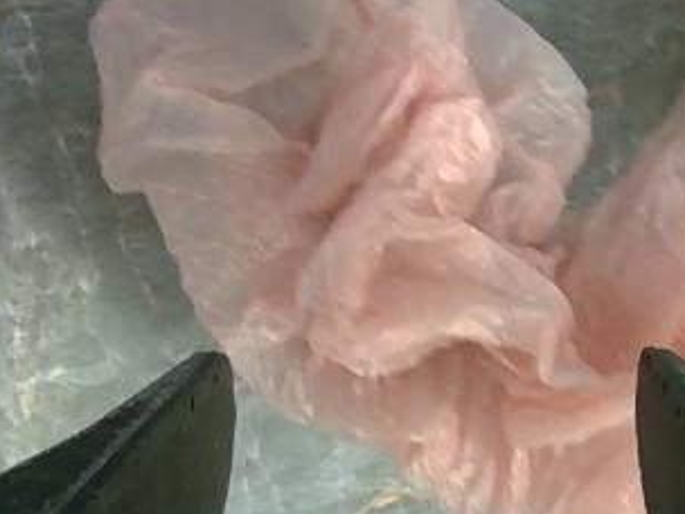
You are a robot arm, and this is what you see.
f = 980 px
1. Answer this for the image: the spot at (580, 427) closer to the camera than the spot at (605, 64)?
Yes.
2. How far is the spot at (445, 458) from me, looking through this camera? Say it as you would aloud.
One hundred eighty-one millimetres.
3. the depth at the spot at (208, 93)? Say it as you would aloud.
One hundred eighty-two millimetres.
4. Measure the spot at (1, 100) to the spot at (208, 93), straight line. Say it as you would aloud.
Forty-nine millimetres.
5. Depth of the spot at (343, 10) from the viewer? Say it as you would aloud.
One hundred eighty-six millimetres.
